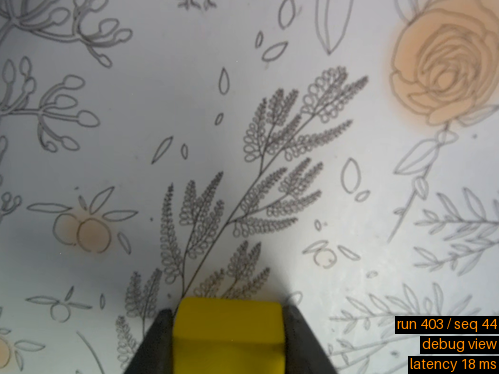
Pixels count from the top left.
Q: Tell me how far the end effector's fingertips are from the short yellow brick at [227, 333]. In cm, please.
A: 1.3 centimeters
